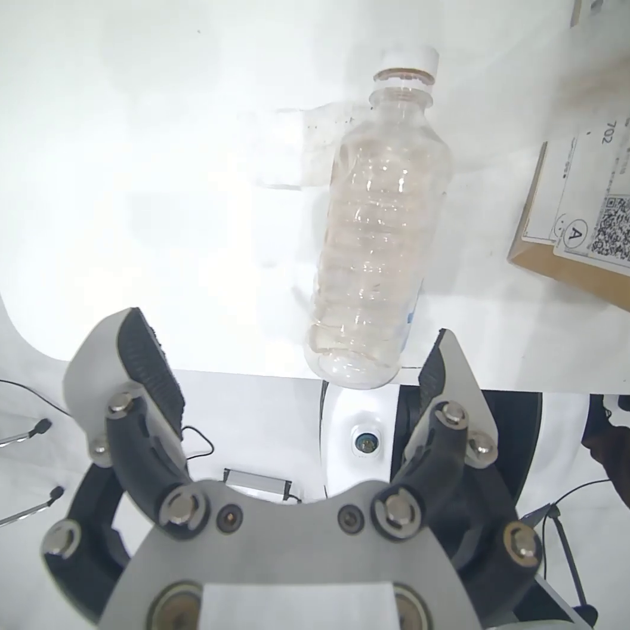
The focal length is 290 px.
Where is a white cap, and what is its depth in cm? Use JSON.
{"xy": [421, 58], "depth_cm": 12.1}
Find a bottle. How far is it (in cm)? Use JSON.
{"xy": [392, 169], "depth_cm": 13.1}
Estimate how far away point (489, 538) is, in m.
0.06
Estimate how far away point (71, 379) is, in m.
0.09
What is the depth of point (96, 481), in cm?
7.6
